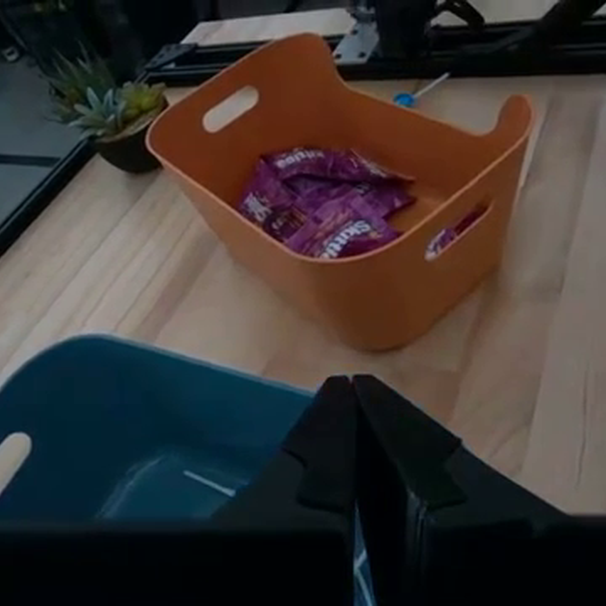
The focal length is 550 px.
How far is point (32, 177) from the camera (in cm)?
248.9
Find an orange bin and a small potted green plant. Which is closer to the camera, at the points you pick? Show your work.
Orange bin: at (381, 293), depth ≈ 32.6 cm
Small potted green plant: at (111, 110), depth ≈ 57.2 cm
Comparison: 32.6 < 57.2
Closer to the camera: orange bin
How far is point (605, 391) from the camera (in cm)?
32.8
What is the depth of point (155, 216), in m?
0.58
